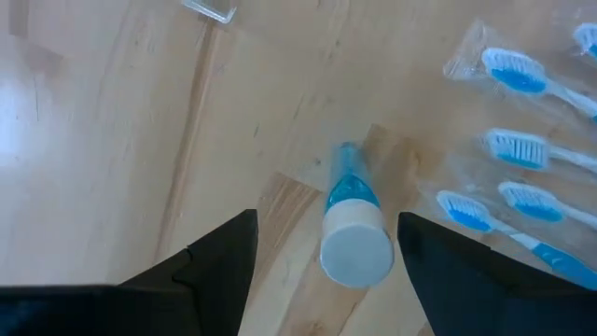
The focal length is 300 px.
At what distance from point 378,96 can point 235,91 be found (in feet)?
0.312

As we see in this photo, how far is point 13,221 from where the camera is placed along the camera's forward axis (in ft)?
0.829

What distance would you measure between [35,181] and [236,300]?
251 mm

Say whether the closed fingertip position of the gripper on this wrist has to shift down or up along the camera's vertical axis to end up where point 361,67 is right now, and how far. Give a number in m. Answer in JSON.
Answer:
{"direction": "up", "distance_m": 0.084}

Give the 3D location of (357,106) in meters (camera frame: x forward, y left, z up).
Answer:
(0.199, -0.037, 0.041)

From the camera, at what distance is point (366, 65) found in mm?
192

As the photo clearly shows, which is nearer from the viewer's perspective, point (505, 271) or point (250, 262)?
point (505, 271)

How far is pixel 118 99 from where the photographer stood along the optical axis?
0.699 ft

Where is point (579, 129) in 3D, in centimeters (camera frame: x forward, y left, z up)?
(18.3, -17.1, 2.5)

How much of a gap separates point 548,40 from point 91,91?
11.75 inches

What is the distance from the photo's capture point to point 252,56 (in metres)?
0.197

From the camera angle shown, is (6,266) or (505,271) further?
(6,266)

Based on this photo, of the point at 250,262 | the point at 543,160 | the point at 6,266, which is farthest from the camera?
the point at 6,266

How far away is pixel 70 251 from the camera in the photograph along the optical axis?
257mm

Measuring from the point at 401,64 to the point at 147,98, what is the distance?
173 mm

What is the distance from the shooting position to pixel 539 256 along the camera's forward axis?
209mm

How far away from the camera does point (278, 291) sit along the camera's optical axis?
0.807 ft

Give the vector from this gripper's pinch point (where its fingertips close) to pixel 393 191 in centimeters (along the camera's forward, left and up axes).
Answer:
(10.3, -5.5, 0.3)

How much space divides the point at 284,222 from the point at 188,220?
0.251 ft

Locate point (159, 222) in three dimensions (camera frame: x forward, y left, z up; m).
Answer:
(0.240, 0.113, -0.042)

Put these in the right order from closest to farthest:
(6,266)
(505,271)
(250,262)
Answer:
(505,271) < (250,262) < (6,266)

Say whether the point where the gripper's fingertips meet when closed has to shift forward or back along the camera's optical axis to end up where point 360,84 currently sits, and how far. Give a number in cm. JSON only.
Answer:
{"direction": "forward", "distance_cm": 8.6}

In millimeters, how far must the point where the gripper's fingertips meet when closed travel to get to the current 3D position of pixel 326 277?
144

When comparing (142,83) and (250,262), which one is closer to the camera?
(250,262)

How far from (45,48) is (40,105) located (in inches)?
1.65

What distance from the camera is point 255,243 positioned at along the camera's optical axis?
104mm

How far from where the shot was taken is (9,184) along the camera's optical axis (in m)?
0.240
